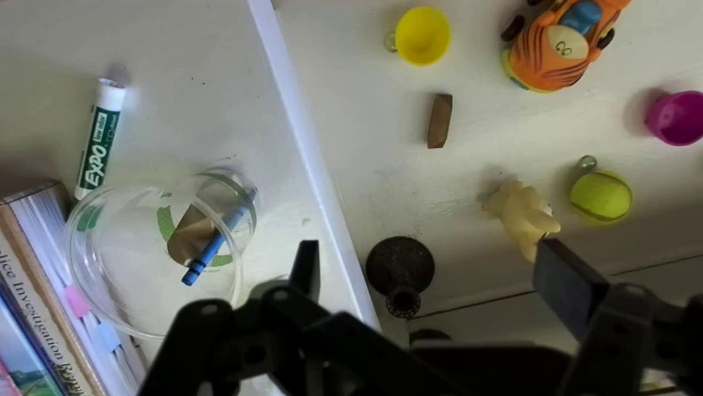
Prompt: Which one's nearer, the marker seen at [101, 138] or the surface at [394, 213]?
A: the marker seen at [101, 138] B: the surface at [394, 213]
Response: A

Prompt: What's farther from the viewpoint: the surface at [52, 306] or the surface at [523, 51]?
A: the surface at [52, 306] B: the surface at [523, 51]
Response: B

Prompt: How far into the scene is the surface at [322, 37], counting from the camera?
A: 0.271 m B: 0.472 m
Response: B

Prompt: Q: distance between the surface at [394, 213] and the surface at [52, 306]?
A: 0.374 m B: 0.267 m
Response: A

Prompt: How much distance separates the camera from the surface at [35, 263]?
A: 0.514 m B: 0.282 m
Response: B

